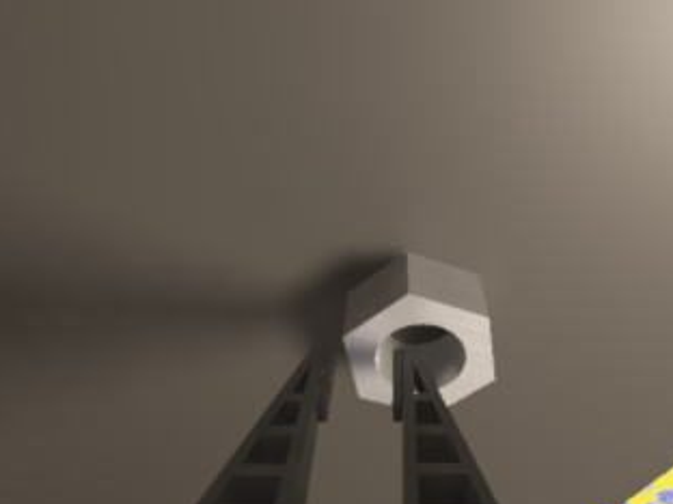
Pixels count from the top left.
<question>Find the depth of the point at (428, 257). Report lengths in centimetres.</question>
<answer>Somewhere near 16.1 centimetres.</answer>
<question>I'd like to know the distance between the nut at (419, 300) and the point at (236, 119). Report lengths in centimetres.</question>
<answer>Roughly 6.3 centimetres.</answer>
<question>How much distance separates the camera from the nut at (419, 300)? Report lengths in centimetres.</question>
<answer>About 14.4 centimetres from the camera.</answer>
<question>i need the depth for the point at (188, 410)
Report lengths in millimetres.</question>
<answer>About 200 millimetres.</answer>
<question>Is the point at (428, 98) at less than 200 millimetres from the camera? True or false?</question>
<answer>True</answer>
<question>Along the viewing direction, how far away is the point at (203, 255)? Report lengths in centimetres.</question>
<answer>Estimated at 16.6 centimetres.</answer>
